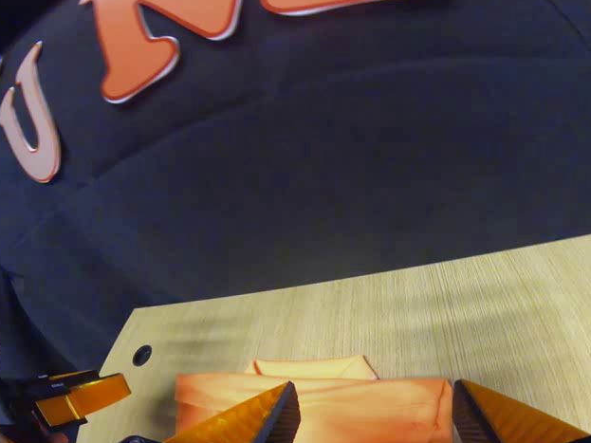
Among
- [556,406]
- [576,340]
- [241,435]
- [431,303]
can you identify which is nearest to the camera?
[241,435]

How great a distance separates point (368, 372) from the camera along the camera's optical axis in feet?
0.906

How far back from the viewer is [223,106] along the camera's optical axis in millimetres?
288

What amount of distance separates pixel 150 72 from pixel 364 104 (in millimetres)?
223

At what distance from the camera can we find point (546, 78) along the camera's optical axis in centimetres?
18.3

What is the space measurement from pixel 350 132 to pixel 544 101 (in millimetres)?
199

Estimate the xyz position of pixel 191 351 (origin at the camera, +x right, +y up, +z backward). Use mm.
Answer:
(-179, -222, -427)

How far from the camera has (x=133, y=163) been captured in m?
0.352

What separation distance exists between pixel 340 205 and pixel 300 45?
0.678ft

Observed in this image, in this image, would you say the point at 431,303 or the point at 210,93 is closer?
the point at 210,93

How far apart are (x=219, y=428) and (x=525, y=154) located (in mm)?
359

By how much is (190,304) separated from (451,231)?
1.568 feet

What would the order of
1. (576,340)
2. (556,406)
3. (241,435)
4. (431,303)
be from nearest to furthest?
(241,435) < (556,406) < (576,340) < (431,303)

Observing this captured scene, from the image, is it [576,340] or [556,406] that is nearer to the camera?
[556,406]

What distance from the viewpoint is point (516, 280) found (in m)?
0.300

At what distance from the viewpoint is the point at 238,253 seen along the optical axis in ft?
1.429

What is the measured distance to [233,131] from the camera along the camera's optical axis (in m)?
0.306

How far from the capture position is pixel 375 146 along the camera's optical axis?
0.291 meters

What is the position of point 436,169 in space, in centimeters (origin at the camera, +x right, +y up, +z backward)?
(14.4, 6.7, -29.2)

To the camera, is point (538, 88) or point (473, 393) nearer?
point (473, 393)

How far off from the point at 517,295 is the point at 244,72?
16.13 inches

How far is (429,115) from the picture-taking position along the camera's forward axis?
254 mm

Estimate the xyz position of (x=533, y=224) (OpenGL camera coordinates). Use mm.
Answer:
(304, 7, -307)
